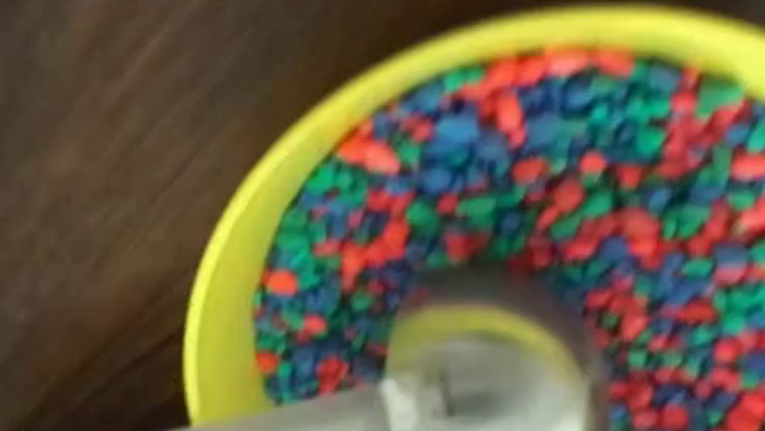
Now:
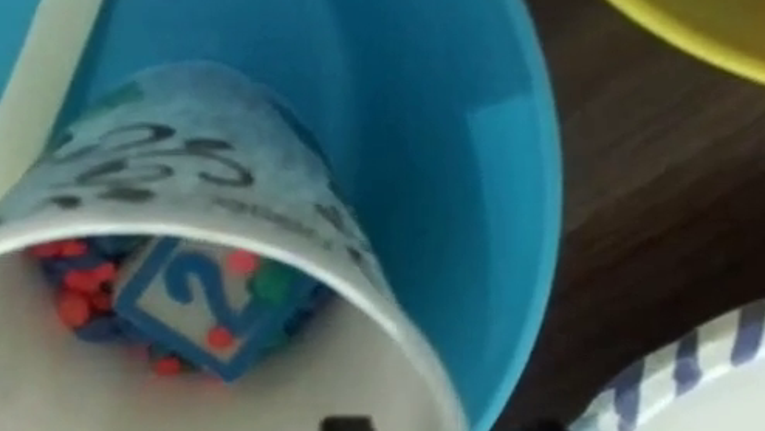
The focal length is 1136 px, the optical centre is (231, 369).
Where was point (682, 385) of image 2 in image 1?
out of view
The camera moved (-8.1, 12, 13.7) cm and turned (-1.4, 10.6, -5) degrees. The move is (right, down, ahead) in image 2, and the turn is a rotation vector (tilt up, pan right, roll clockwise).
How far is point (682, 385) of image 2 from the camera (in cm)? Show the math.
Match in image 1: out of view, so can't triangulate
Depth: about 24.3 cm
